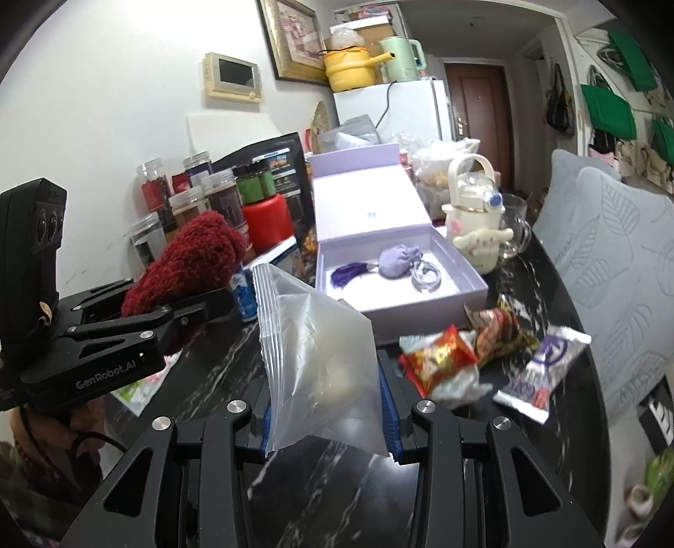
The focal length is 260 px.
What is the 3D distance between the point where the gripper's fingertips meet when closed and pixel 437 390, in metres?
0.137

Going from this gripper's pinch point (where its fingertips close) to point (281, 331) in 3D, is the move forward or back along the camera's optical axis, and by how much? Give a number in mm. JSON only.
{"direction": "back", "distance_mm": 32}

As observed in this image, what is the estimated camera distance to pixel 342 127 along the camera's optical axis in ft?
2.236

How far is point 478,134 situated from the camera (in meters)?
2.828

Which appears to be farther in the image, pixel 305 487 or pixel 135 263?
pixel 135 263

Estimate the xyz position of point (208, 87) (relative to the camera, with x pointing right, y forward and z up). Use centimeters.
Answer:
(-32.6, 47.3, 52.9)

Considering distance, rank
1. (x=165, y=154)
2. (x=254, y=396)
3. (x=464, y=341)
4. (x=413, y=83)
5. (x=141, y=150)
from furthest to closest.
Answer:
(x=413, y=83)
(x=165, y=154)
(x=141, y=150)
(x=464, y=341)
(x=254, y=396)

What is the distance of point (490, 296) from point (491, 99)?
3.914 metres

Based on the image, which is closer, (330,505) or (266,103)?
(330,505)

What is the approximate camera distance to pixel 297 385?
3.42 inches

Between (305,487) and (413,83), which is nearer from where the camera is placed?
(305,487)

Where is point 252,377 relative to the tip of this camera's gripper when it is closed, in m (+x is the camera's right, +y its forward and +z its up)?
(-0.105, 0.184, -0.081)

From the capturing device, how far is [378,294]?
40.7cm

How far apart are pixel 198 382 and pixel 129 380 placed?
10.66 inches

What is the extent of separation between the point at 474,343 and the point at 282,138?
549 mm

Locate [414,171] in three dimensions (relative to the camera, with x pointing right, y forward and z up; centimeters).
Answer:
(20.2, 56.5, 28.3)

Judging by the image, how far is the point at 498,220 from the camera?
0.330m

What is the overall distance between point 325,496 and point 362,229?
42.5 centimetres

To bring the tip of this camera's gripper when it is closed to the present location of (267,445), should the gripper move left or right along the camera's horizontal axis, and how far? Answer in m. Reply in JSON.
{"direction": "left", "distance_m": 0.021}

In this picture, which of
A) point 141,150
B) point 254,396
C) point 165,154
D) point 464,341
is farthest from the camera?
point 165,154

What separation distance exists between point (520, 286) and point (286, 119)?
0.917 m

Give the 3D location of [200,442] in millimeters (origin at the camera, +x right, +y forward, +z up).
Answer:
(-41, 62, -48)

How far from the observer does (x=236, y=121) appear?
0.604m

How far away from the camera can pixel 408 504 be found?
15.6 cm

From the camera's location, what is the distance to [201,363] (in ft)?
1.141

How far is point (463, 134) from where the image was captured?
294.6 centimetres

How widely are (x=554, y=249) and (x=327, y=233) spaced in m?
0.720
